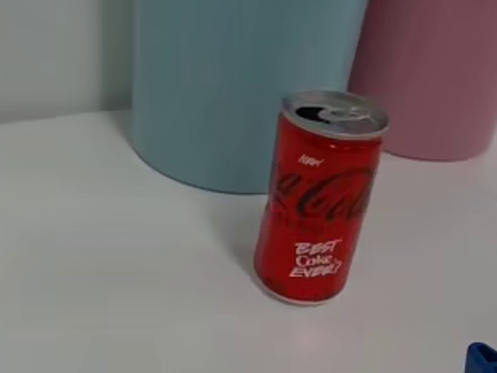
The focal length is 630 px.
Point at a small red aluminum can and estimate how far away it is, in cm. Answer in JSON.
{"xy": [325, 159], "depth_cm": 28.6}
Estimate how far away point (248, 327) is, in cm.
31.3
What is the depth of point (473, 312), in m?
0.34
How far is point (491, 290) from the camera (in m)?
0.36
